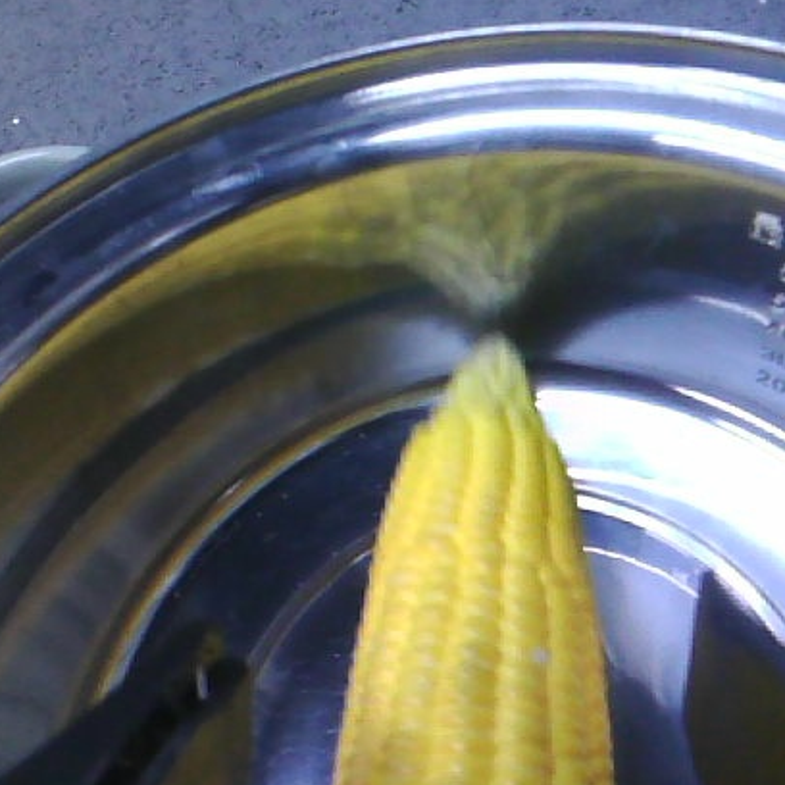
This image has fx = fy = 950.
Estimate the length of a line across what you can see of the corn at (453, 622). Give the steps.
Physical size: about 3.7 cm
Endpoints: (362, 622), (597, 622)
Size in pixels = 597 - 362 = 235 px
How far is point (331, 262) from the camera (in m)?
0.199
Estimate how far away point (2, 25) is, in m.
0.436
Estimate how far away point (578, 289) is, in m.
0.203
